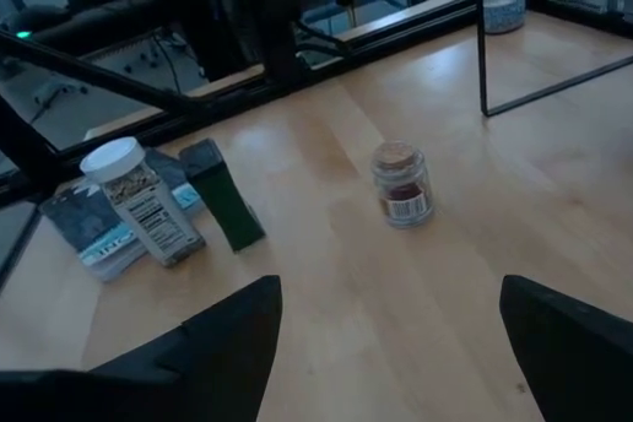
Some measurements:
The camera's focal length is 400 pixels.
How far away is the small cork-topped jar @ (400,172) from the hand's fingertips?
[A] 304 mm
[B] 68 mm
[C] 112 mm
[D] 184 mm
-> D
How far away is the white-lidded jar @ (113,166) from the hand's fingertips?
[A] 2375 mm
[B] 270 mm
[C] 1150 mm
[D] 557 mm
-> B
